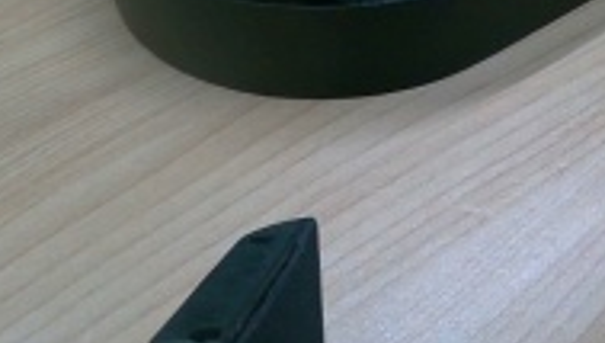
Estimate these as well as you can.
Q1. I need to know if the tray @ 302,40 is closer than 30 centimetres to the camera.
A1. yes

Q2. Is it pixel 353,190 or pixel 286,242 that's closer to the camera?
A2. pixel 286,242

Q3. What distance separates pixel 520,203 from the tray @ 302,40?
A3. approx. 7.3 centimetres

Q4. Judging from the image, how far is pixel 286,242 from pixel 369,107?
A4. approx. 11.5 centimetres

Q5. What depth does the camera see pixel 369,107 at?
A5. approx. 20.4 centimetres

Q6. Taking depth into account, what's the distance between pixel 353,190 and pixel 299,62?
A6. approx. 4.1 centimetres

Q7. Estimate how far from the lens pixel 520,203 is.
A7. approx. 17.3 centimetres

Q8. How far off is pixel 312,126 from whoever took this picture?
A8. approx. 20.2 centimetres

